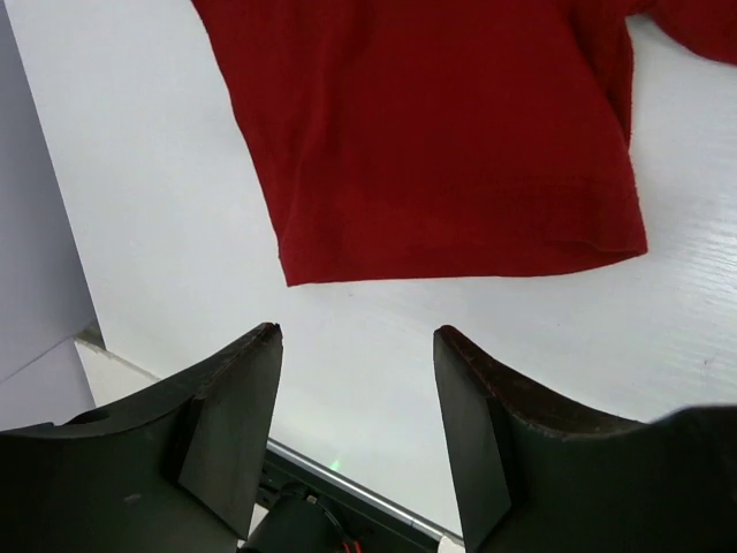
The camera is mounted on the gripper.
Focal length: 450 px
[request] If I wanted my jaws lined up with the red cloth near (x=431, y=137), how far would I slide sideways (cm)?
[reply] Right by 3.1 cm.
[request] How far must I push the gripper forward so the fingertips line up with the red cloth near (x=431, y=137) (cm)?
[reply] About 8.4 cm.
